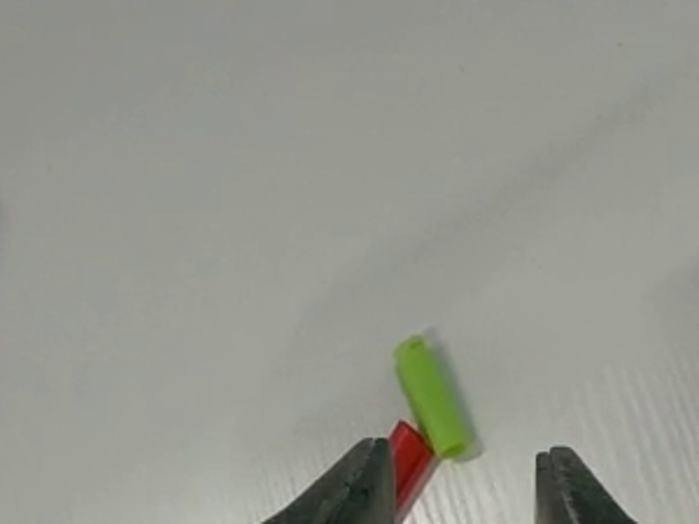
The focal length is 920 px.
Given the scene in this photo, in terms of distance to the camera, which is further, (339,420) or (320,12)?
(320,12)

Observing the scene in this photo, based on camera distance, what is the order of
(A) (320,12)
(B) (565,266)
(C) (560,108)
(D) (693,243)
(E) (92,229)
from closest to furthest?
(D) (693,243), (B) (565,266), (C) (560,108), (A) (320,12), (E) (92,229)

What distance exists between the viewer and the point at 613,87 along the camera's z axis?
0.311 m

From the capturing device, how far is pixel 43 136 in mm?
477

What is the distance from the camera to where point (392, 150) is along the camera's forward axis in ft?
1.162

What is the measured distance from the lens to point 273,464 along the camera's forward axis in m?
0.330

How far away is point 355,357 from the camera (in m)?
0.328

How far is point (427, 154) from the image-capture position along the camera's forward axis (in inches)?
13.56

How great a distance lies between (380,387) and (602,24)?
0.150 metres

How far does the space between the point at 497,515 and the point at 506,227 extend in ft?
0.324

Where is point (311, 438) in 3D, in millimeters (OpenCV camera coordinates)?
(-13, 63, 326)

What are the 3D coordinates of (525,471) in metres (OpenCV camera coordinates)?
(0.054, 0.065, 0.276)

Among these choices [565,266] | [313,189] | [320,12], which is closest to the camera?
[565,266]

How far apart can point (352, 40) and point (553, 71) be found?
3.74 inches

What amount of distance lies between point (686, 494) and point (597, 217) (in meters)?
0.096

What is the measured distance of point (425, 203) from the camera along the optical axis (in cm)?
33.7

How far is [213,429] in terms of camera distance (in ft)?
1.154

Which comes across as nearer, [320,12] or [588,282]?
[588,282]

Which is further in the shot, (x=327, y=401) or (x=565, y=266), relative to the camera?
(x=327, y=401)

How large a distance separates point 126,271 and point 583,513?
12.95 inches

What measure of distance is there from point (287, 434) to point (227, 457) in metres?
0.027

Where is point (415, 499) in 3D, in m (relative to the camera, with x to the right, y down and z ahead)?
(0.021, 0.077, 0.294)

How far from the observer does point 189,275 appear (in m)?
0.388
